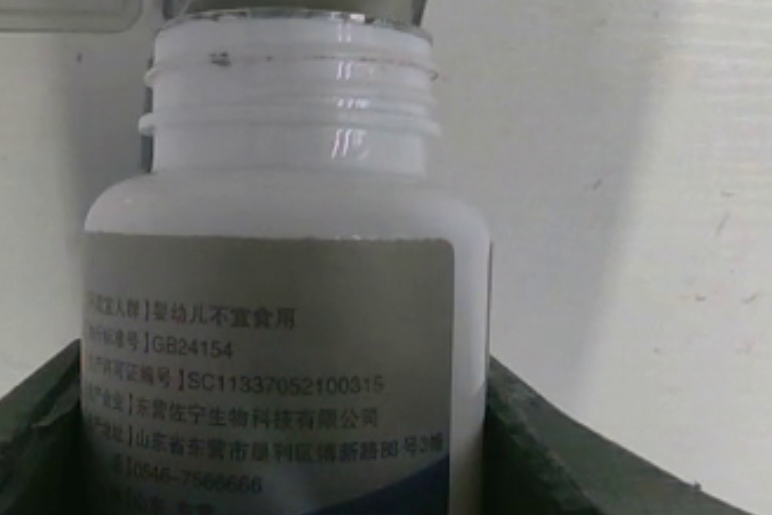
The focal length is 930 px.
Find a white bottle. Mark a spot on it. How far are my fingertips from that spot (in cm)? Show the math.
Where the fingertips would meet: at (284, 356), depth ~ 14.9 cm
White bottle: at (285, 306), depth ~ 9.5 cm
Forward = object depth - fingertip depth = 9.5 - 14.9 = -5.4 cm
Right of the fingertips ~ 0.0 cm
Down from the fingertips ~ -1.2 cm
Total distance = sqrt(forward**2 + right**2 + down**2) = sqrt((-5.4)**2 + 0.0**2 + (-1.2)**2) = 5.5 cm
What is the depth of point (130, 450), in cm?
10.1
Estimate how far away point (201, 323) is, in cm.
9.7
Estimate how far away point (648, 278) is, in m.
0.181
